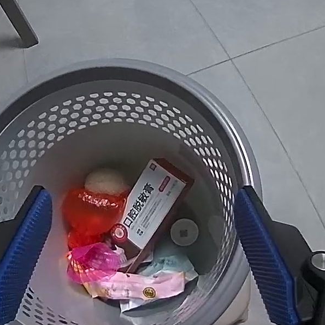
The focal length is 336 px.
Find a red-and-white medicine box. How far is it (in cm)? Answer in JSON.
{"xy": [154, 201], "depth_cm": 38.0}
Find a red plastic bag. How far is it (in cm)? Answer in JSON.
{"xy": [89, 212], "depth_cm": 41.5}
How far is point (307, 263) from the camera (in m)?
0.072
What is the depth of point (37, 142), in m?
0.348
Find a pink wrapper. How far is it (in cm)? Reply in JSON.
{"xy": [95, 259], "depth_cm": 40.7}
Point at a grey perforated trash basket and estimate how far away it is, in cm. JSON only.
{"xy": [228, 147], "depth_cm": 25.7}
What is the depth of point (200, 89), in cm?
27.4
